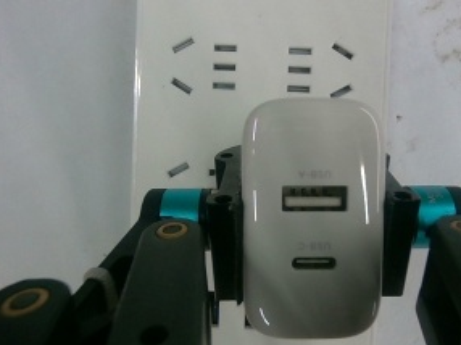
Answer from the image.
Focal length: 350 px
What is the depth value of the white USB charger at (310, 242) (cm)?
8.7 centimetres
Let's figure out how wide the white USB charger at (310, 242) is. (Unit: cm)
3.5 centimetres
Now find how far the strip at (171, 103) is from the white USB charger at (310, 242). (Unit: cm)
6.8 centimetres
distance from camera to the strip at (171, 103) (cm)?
11.9 centimetres
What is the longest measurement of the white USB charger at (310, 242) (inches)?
2.4 inches
